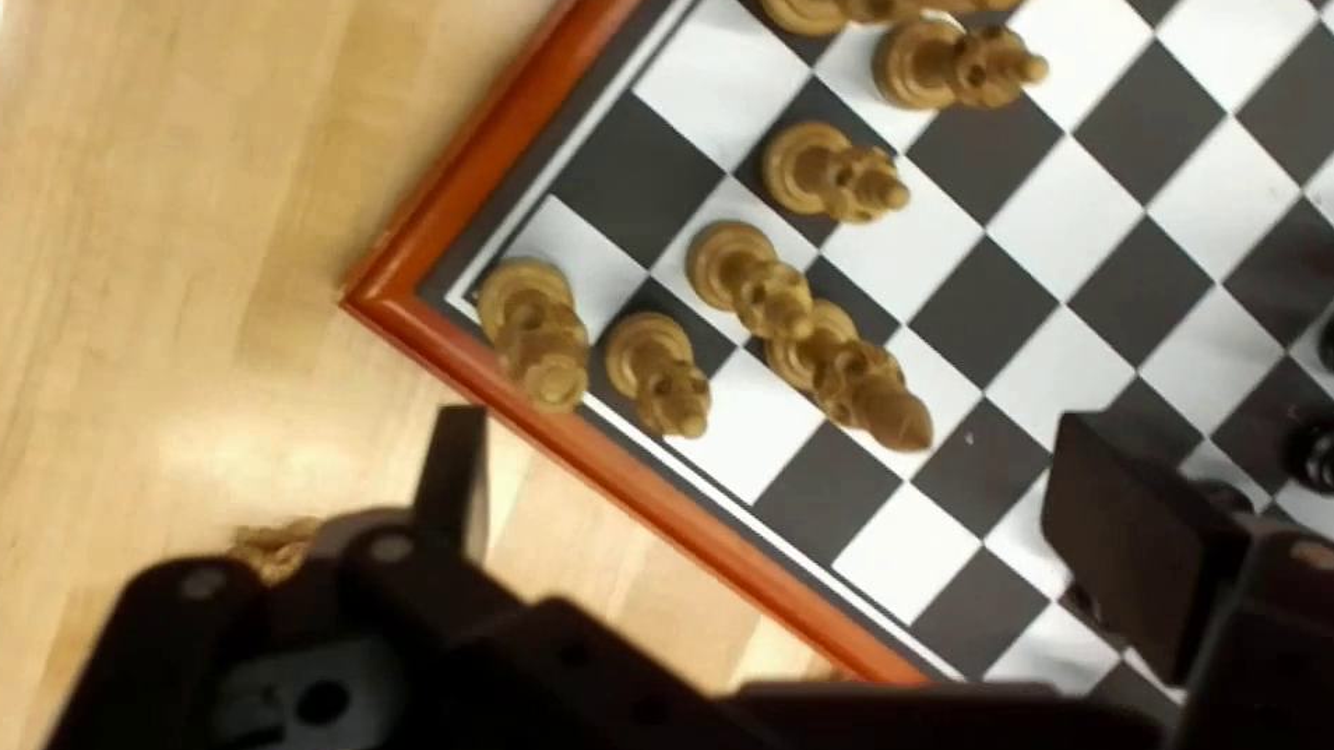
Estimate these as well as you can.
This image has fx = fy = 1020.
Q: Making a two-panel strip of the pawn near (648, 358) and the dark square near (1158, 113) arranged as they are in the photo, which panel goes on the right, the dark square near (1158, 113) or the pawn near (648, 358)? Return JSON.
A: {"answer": "the dark square"}
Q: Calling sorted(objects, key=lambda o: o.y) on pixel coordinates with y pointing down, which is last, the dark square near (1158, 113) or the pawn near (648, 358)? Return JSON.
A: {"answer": "the pawn"}
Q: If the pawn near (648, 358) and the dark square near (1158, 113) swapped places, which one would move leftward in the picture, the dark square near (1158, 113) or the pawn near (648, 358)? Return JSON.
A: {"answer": "the dark square"}
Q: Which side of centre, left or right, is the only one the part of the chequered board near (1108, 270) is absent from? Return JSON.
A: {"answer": "left"}
